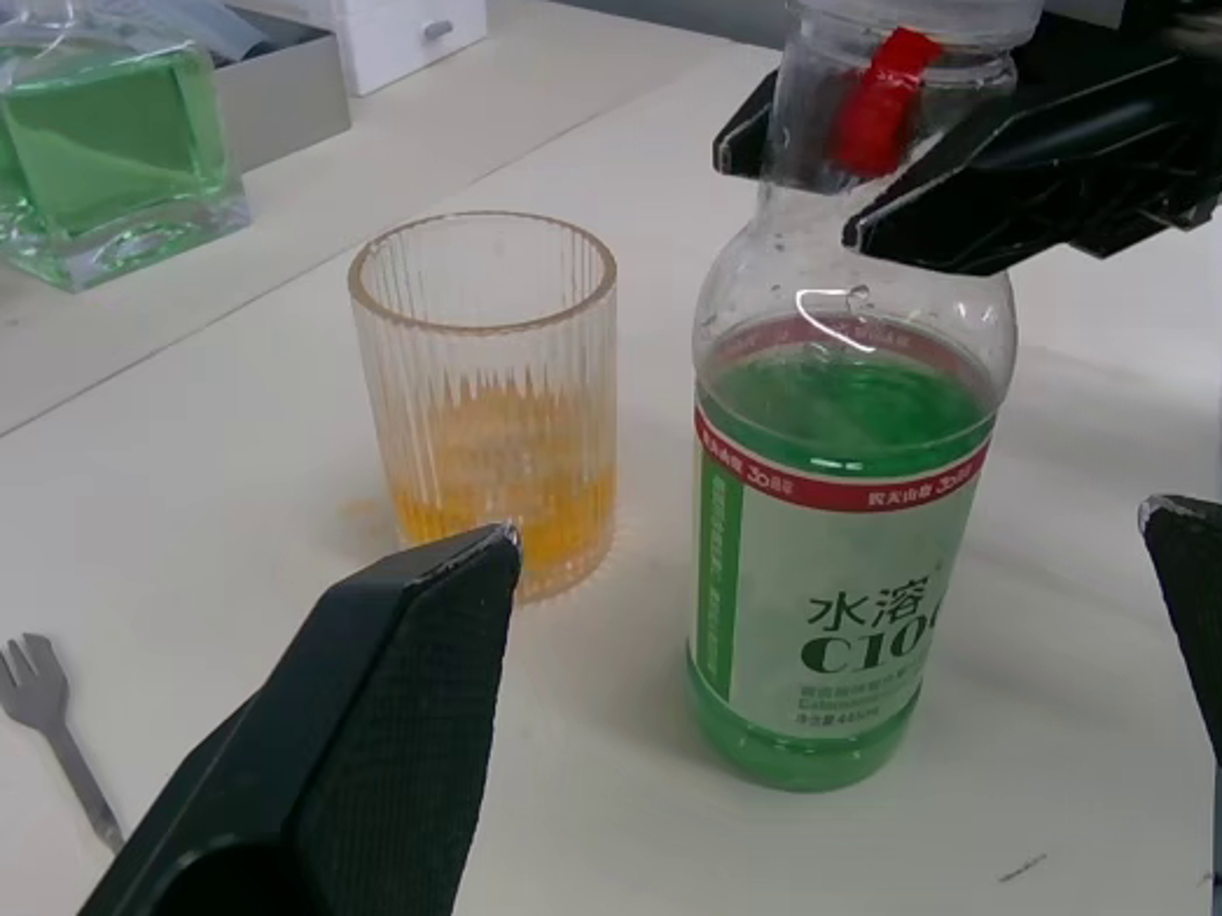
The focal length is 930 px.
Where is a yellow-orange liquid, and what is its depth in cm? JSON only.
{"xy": [517, 456], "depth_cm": 25.4}
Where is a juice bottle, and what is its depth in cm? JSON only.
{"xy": [853, 375], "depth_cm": 17.1}
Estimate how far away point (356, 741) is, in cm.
6.2
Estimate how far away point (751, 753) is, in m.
0.235
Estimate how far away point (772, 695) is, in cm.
21.9
